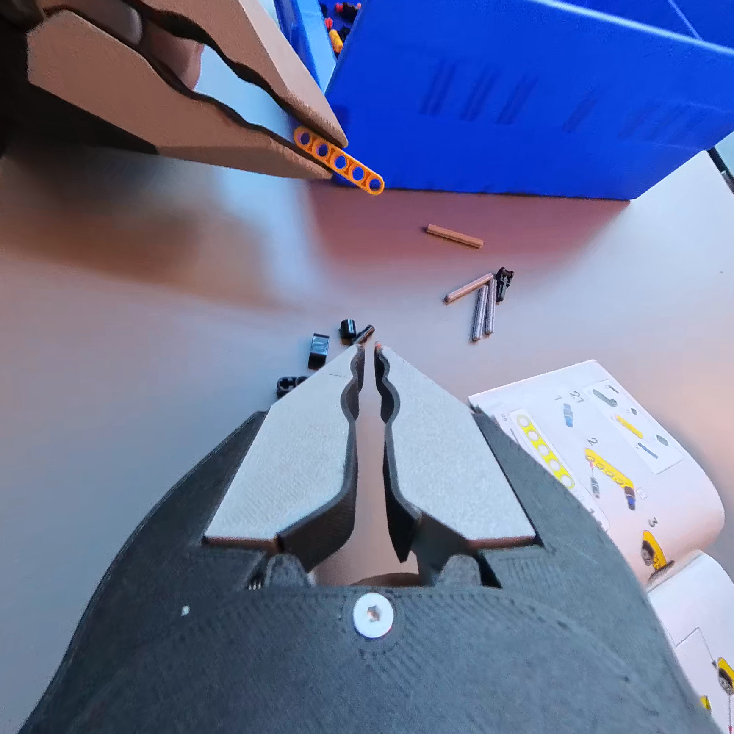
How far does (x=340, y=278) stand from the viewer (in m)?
0.19

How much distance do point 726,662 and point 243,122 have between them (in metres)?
0.32

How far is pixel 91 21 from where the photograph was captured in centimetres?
11.3

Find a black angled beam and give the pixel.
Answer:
(290, 383)

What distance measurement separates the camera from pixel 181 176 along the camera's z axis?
192 mm

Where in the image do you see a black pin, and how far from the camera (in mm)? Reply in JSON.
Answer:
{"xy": [502, 278], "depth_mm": 216}

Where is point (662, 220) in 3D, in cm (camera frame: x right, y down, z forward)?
(25.7, -12.7, 29.9)

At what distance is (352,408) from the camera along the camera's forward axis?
0.11m

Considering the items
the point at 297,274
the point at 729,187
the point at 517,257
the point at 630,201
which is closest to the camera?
the point at 297,274

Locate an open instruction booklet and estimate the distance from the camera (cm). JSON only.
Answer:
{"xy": [603, 458], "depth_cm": 16.6}

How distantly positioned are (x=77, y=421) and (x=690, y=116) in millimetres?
369

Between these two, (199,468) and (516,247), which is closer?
(199,468)

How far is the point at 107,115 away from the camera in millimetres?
124

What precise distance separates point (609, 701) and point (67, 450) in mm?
170

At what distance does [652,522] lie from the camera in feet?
0.50

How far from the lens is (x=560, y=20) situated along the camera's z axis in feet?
0.49

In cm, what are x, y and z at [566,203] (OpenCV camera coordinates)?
(15.8, -12.9, 27.3)

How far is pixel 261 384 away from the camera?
15.9 centimetres

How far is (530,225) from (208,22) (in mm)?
218

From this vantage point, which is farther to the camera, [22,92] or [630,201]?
[630,201]
